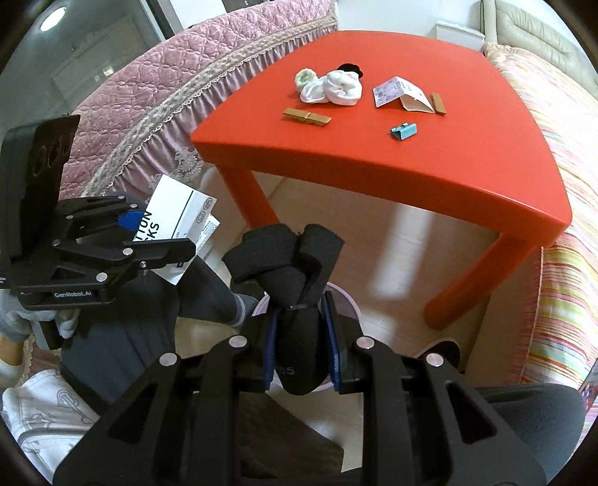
I'm wondering how far pixel (x=434, y=119) is from the desk at (x=411, y=164). Tell me briefly.
Just about 9.8 cm.
Distance from camera: which is greater, the floor at (x=395, y=246) or the desk at (x=411, y=164)? Tell me briefly.
The floor, I'd say.
Looking at this photo, what's the depth of pixel (x=440, y=149)? Tell me briefly.
17.8 cm from the camera.
How far away does pixel (x=321, y=63) sit from the point where this was shot? Answer in a sentence.
Its depth is about 34.9 cm.
Report the depth value at pixel (x=434, y=119). Tell me briefly.
About 20.3 cm.
Verify: pixel (x=183, y=174) has smaller depth from the camera than pixel (x=353, y=363). (Y/N)
N
